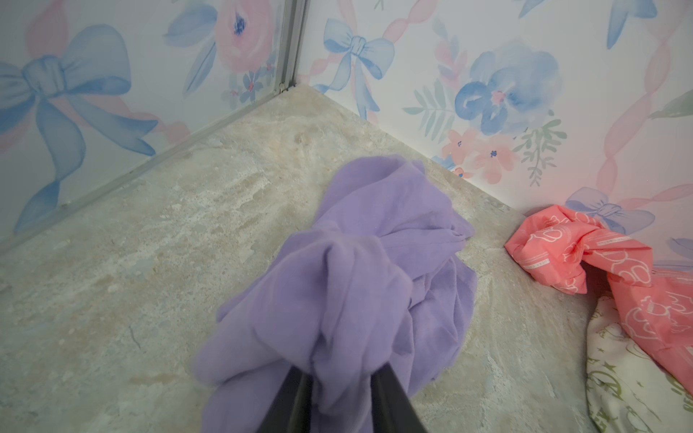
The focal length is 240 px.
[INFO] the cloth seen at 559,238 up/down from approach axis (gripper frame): 9.8 centimetres down
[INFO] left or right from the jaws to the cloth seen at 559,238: right
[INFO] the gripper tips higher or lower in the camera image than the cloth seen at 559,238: lower
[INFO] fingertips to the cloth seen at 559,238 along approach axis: 25.4 centimetres
